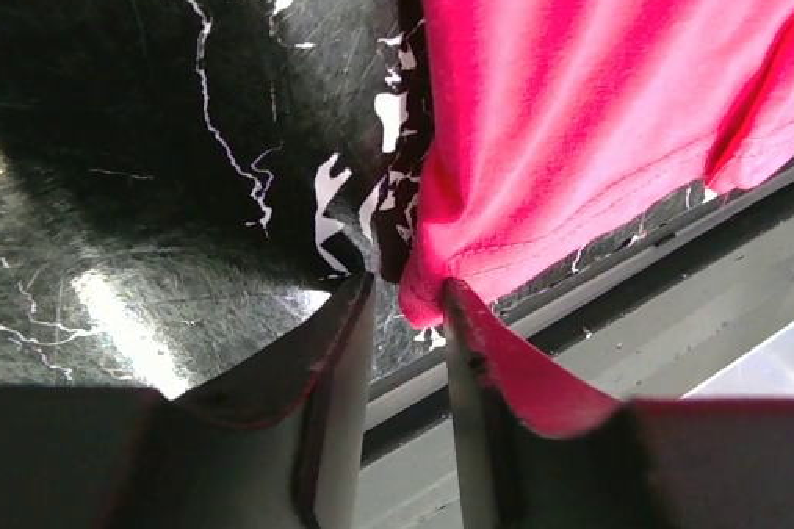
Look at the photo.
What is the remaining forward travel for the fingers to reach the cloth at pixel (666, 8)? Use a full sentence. The forward offset of the cloth at pixel (666, 8) from the gripper's fingertips along the gripper's axis is 1.5 inches.
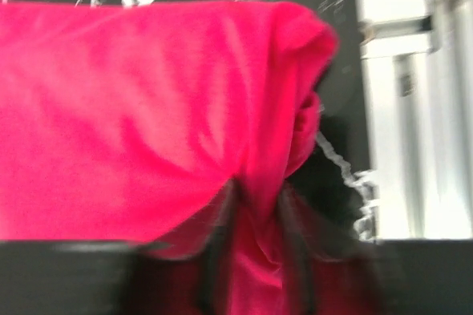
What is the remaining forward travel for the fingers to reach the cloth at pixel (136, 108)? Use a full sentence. The forward offset of the cloth at pixel (136, 108) from the gripper's fingertips along the gripper's axis is 1.0 inches.
